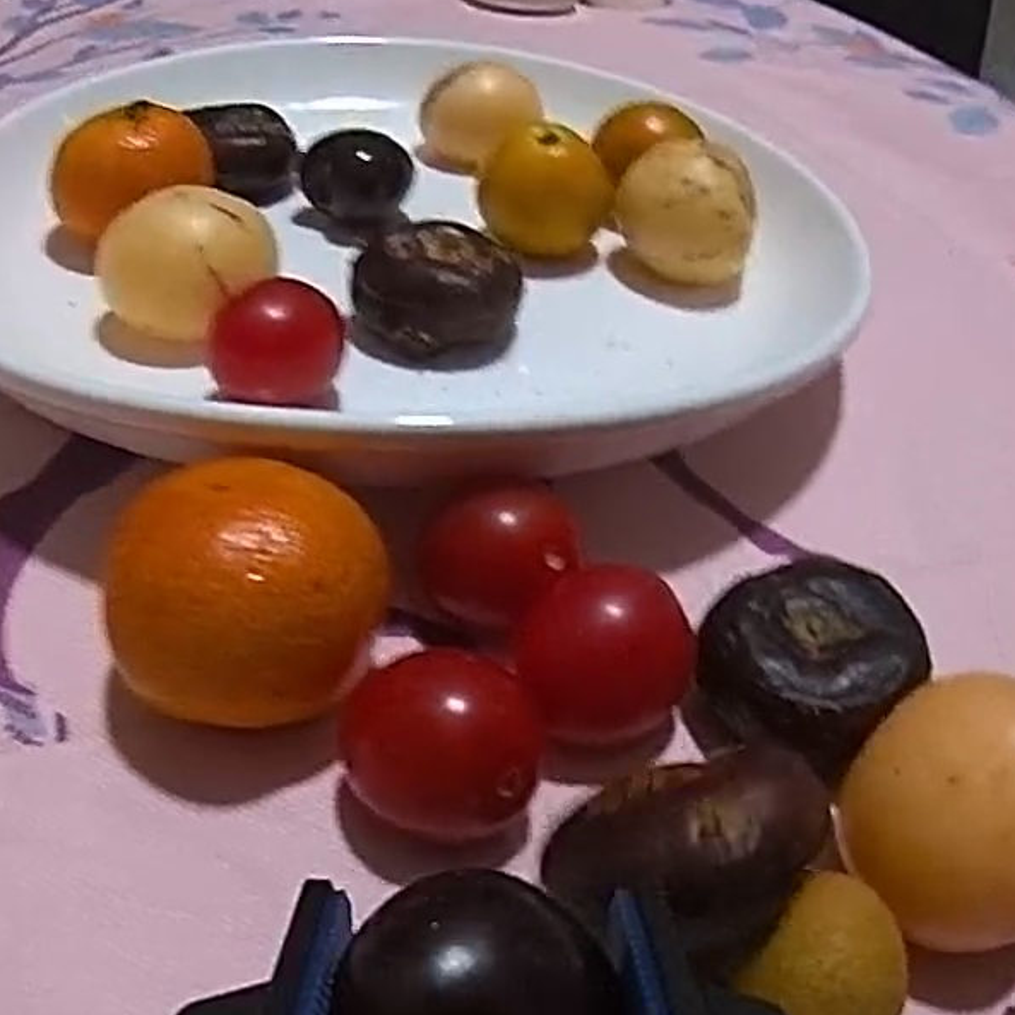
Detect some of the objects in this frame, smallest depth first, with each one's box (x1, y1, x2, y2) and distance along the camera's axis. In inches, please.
- dark brown chestnut: [541, 745, 832, 976]; 5.2 in
- red cherry tomato: [339, 649, 546, 842]; 5.9 in
- red cherry tomato: [513, 565, 695, 746]; 6.5 in
- dark brown chestnut: [697, 556, 933, 786]; 6.7 in
- red cherry tomato: [418, 483, 582, 632]; 7.1 in
- red cherry tomato: [207, 277, 346, 406]; 8.0 in
- pale yellow round fruit: [92, 185, 277, 344]; 8.6 in
- dark brown chestnut: [351, 221, 524, 366]; 9.0 in
- pale yellow round fruit: [613, 139, 757, 286]; 10.0 in
- dark brown chestnut: [187, 103, 298, 205]; 11.1 in
- pale yellow round fruit: [419, 60, 544, 173]; 12.1 in

